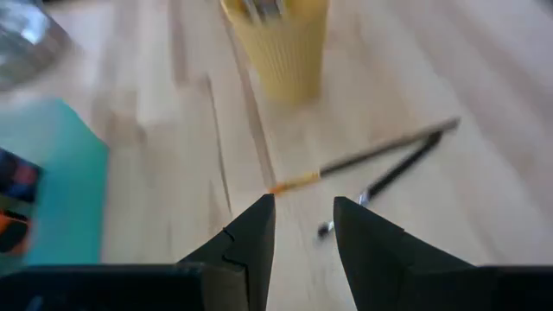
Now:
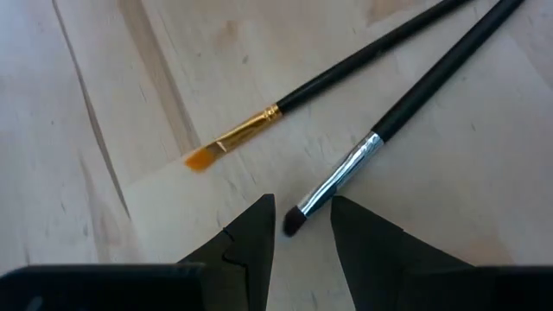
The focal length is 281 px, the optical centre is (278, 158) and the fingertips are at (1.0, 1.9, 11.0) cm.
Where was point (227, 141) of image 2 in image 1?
[291, 182]
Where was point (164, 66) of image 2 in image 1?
[265, 143]
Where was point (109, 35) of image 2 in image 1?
[239, 125]
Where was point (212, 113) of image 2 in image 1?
[286, 169]
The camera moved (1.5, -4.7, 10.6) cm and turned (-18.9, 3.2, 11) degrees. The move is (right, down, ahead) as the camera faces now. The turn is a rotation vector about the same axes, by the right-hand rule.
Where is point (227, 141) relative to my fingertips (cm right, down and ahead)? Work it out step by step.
In image 1: (291, 182)
Lens distortion: small
Without the rotation = (291, 182) rotated by (18.9, -3.2, -11) degrees = (271, 87)
Parallax in y = 87 - 141 = -54 px
Pixels from centre = 87 - 158 = -71 px
Depth = (focal length * move down - pixels from centre * move ahead) / parallax = (281 * (-4.7) - (-71) * 10.6) / (-54) = (-1320.7 - (-752.6)) / (-54) = -568.1 / (-54) = 10.5 cm
Right of the camera = (x - centre x) * depth / focal length = (227 - 278) * 10.5 / 281 = -1.9 cm
Down from the camera = (y - centre y) * depth / focal length = (141 - 158) * 10.5 / 281 = -0.6 cm
Offset = (right, down, depth) - fingertips = (-1.9, -0.6, 10.5) - (1.0, 1.9, 11.0) = (-2.9, -2.5, -0.5) cm
Between the fingers? no
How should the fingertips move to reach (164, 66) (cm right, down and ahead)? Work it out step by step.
In image 1: (265, 143)
Lens distortion: small
Without the rotation = (265, 143) rotated by (18.9, -3.2, -11) degrees = (235, 50)
Parallax in x = 235 - 164 = 71 px
Pixels from centre = 235 - 278 = -43 px
Depth = (focal length * move right - pixels from centre * move ahead) / parallax = (281 * 1.5 - (-43) * 10.6) / 71 = (421.5 - (-455.8)) / 71 = 877.3 / 71 = 12.4 cm
Right of the camera = (x - centre x) * depth / focal length = (164 - 278) * 12.4 / 281 = -5.0 cm
Down from the camera = (y - centre y) * depth / focal length = (66 - 158) * 12.4 / 281 = -4.1 cm
Offset = (right, down, depth) - fingertips = (-5.0, -4.1, 12.4) - (1.0, 1.9, 11.0) = (-6.0, -6.0, 1.4) cm
Between the fingers? no
